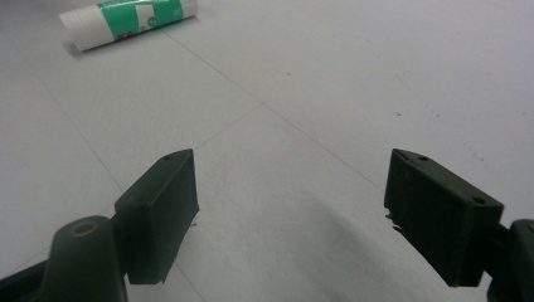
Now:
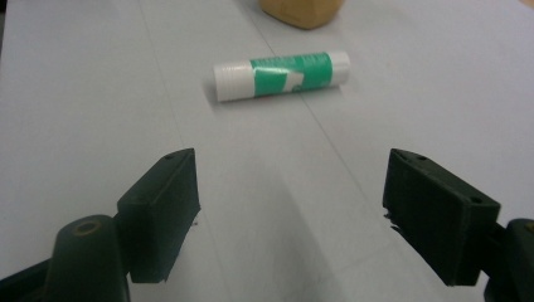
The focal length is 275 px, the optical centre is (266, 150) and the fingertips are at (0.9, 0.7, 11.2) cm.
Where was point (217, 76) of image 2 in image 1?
[66, 24]
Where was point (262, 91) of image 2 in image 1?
[119, 31]
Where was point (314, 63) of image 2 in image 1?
out of view
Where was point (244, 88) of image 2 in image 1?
[100, 32]
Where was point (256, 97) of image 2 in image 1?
[117, 40]
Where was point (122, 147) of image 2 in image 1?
out of view
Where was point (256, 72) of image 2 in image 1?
[103, 10]
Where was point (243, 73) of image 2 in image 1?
[92, 15]
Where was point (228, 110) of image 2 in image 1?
[93, 57]
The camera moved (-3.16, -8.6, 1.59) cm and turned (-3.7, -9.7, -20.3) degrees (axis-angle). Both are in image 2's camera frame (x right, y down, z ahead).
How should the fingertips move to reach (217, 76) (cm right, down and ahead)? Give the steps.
In image 1: (66, 24)
Lens distortion: small
Without the rotation = (66, 24) rotated by (3.7, 9.7, 20.3) degrees = (177, -37)
Parallax in y = -37 - 76 = -113 px
Pixels from centre = -37 - 150 = -187 px
Depth = (focal length * move down - pixels from centre * move ahead) / parallax = (275 * (-8.6) - (-187) * 1.59) / (-113) = (-2365 - (-297.33)) / (-113) = -2067.67 / (-113) = 18.3 cm
Right of the camera = (x - centre x) * depth / focal length = (217 - 266) * 18.3 / 275 = -3.3 cm
Down from the camera = (y - centre y) * depth / focal length = (76 - 150) * 18.3 / 275 = -4.9 cm
From the fingertips = (right, down, depth) - fingertips = (-3.3, -4.9, 18.3) - (0.9, 0.7, 11.2) = (-4.2, -5.6, 7.1) cm
Between the fingers? no
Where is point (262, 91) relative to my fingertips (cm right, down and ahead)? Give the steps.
In image 1: (119, 31)
Lens distortion: small
Without the rotation = (119, 31) rotated by (3.7, 9.7, 20.3) degrees = (220, -18)
Parallax in y = -18 - 91 = -109 px
Pixels from centre = -18 - 150 = -168 px
Depth = (focal length * move down - pixels from centre * move ahead) / parallax = (275 * (-8.6) - (-168) * 1.59) / (-109) = (-2365 - (-267.12)) / (-109) = -2097.88 / (-109) = 19.2 cm
Right of the camera = (x - centre x) * depth / focal length = (262 - 266) * 19.2 / 275 = -0.3 cm
Down from the camera = (y - centre y) * depth / focal length = (91 - 150) * 19.2 / 275 = -4.1 cm
From the fingertips = (right, down, depth) - fingertips = (-0.3, -4.1, 19.2) - (0.9, 0.7, 11.2) = (-1.2, -4.8, 8.0) cm
Between the fingers? no
